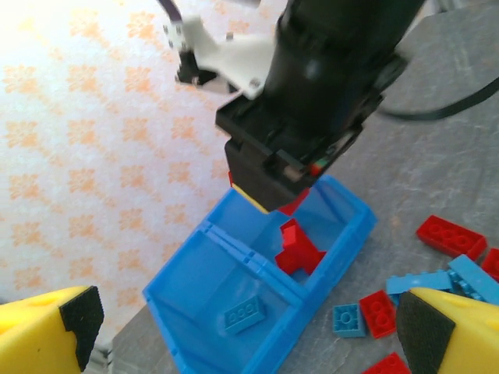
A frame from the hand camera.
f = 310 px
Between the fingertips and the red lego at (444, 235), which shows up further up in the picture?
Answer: The red lego at (444, 235)
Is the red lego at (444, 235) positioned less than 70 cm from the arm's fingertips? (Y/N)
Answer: Y
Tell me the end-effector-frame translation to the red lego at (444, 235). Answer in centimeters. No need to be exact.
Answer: Right 23 cm / down 14 cm / forward 23 cm
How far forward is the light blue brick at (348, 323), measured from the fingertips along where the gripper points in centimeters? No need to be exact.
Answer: Roughly 19 cm
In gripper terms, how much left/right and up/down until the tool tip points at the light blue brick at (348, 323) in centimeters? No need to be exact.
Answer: Right 12 cm / down 23 cm
